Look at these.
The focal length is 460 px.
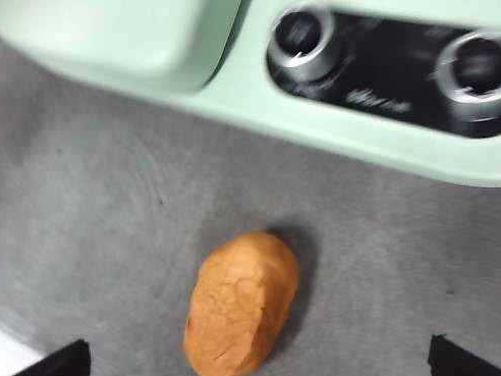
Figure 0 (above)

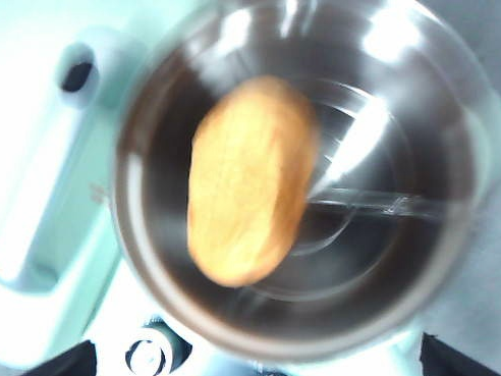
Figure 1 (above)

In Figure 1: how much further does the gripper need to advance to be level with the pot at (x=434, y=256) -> About 2.6 in, forward only.
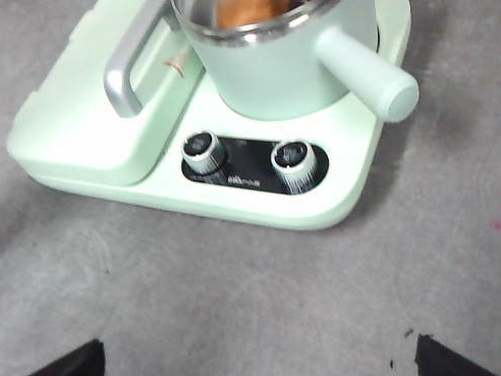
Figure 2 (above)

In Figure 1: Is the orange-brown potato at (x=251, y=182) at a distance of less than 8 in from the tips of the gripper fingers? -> yep
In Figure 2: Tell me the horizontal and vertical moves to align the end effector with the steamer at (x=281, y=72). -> Approximately 0.7 in to the right and 2.6 in up.
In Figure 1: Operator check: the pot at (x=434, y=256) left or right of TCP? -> Right, no doubt.
